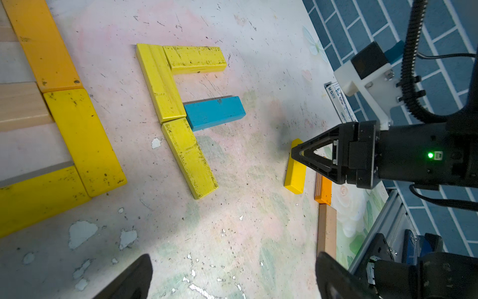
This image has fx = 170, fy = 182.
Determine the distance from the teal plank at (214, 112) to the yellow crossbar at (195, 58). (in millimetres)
75mm
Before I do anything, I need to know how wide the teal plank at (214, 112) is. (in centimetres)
3.5cm
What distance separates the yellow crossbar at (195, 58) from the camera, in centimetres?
22.7cm
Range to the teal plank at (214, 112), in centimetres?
22.3cm
